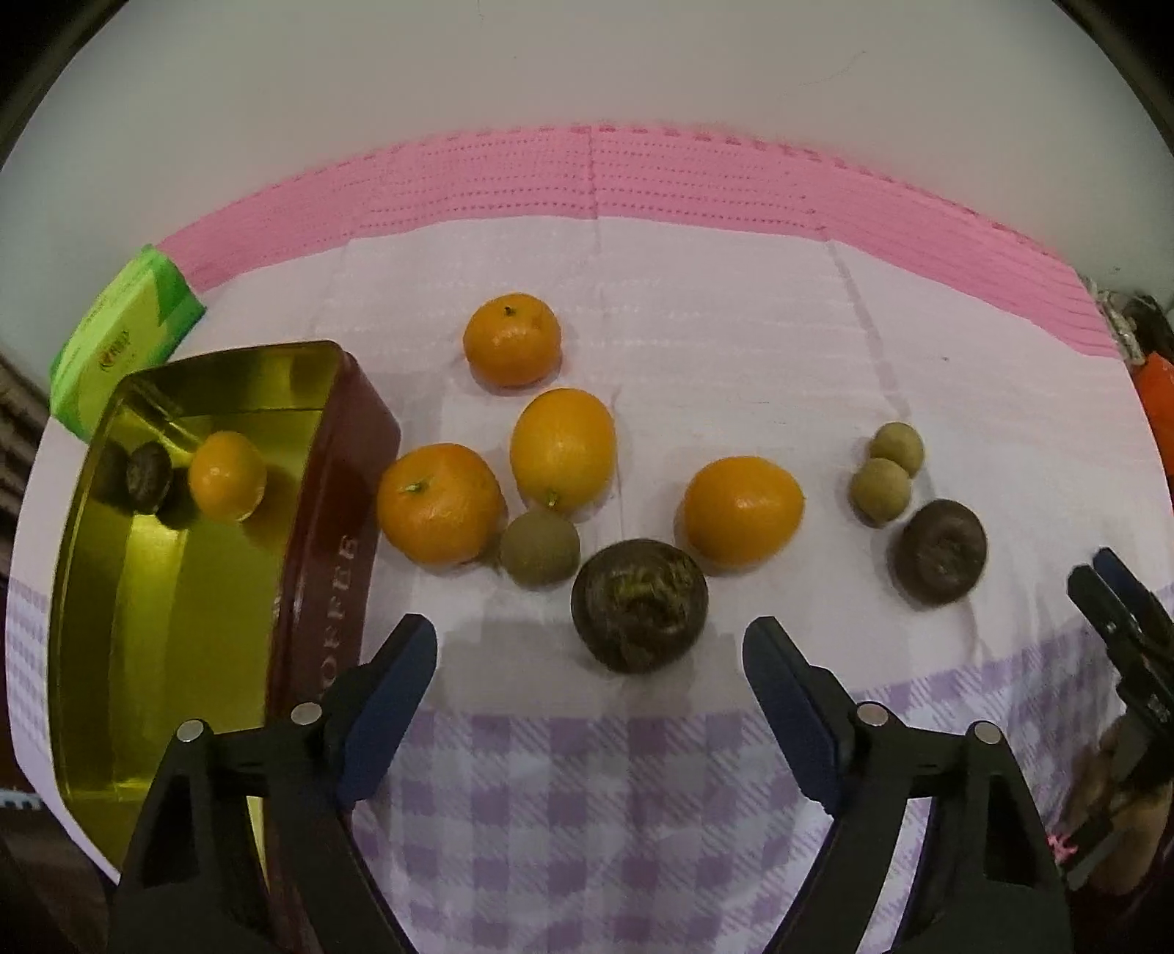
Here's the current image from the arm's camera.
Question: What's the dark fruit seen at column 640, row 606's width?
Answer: 4.1cm.

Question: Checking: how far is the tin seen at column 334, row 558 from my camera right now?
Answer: 12.4cm.

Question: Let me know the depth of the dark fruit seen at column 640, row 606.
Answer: 12.3cm.

